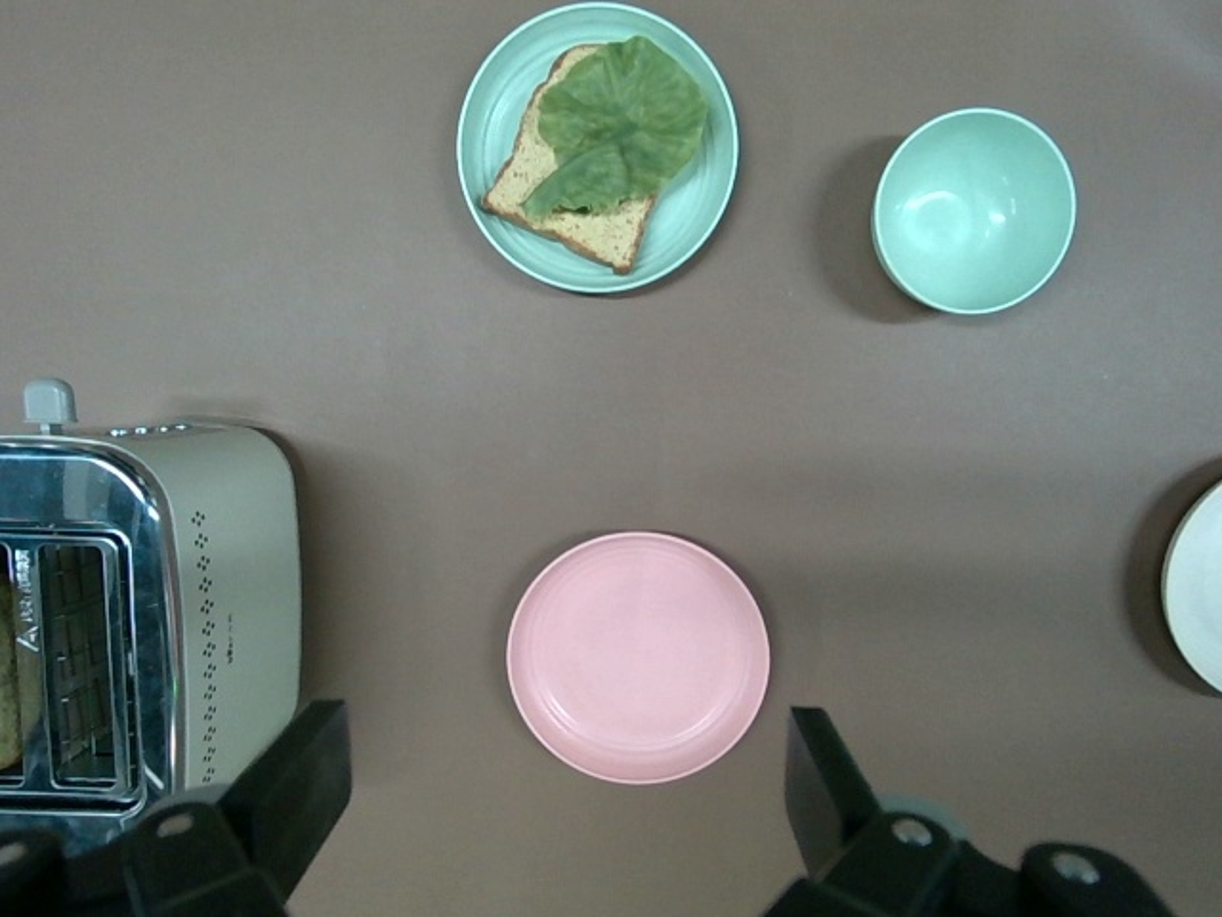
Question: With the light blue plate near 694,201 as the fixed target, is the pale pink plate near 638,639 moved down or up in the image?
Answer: up

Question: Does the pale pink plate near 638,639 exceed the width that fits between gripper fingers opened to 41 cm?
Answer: no

